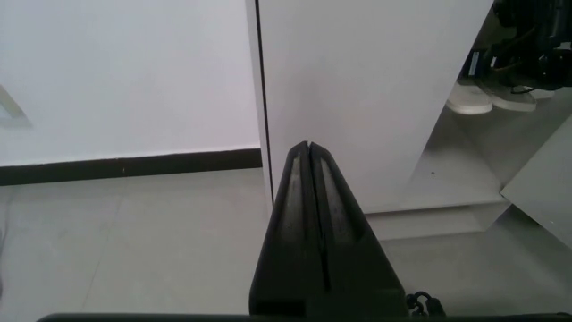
Operator: If I'm looking through this camera, how far away is the spot at 306,29?
A. 37.9 centimeters B. 25.5 centimeters
Robot: B.
Operator: Can you tell how far the spot at 433,20 is from the camera?
A. 50.1 centimeters B. 13.5 centimeters C. 26.0 centimeters D. 7.0 centimeters
Robot: C.
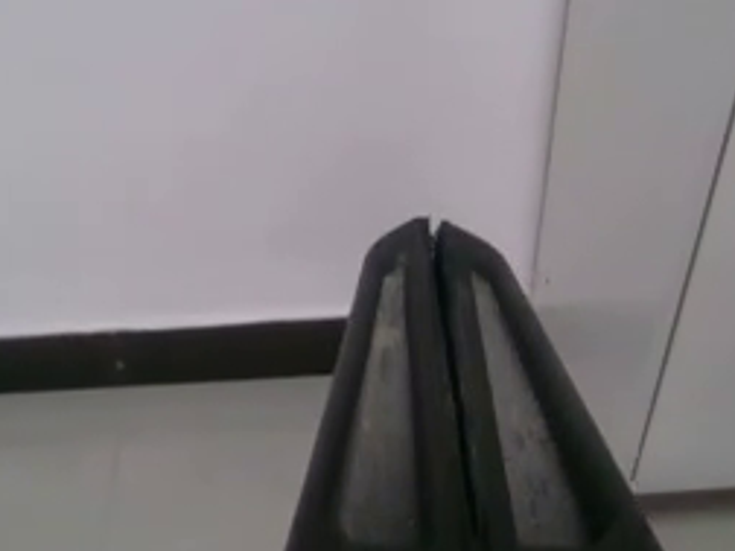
Operator: If I'm looking through this camera, how far away is the spot at 103,260?
A. 69.8 centimeters B. 131.2 centimeters
Robot: A.
Operator: Can you tell how far the spot at 683,269 is from the camera?
A. 22.7 centimeters B. 5.5 centimeters C. 46.1 centimeters D. 11.2 centimeters
Robot: C.
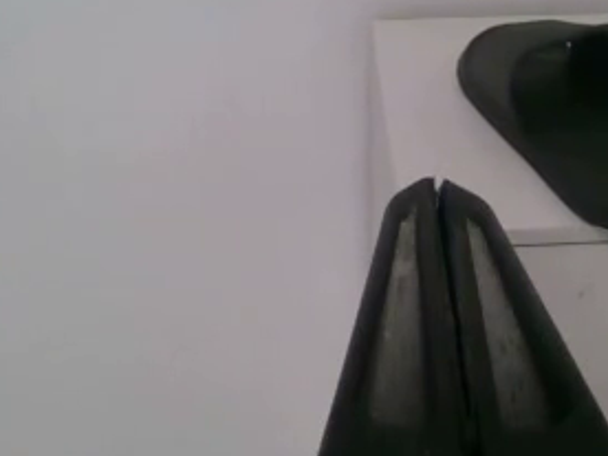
Operator: If I'm looking through this camera, how far away is the spot at 230,16?
A. 49.8 centimeters B. 305.9 centimeters C. 91.2 centimeters D. 167.0 centimeters
Robot: A.
Operator: Can you tell how far the spot at 595,179 is from the camera?
A. 29.7 centimeters B. 7.9 centimeters C. 15.4 centimeters D. 57.6 centimeters
Robot: A.
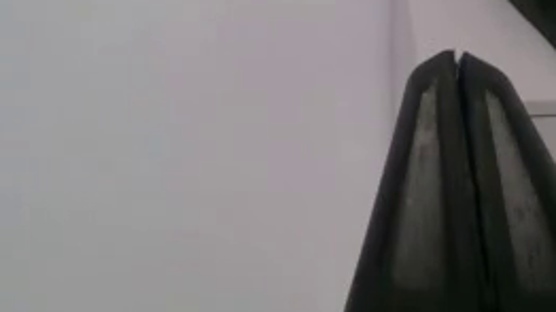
Operator: If I'm looking through this camera, how far away is the spot at 187,162?
A. 133.0 centimeters B. 64.7 centimeters
Robot: B.
Operator: Can you tell how far the spot at 268,172 is from the camera?
A. 30.6 centimeters B. 65.1 centimeters
Robot: B.
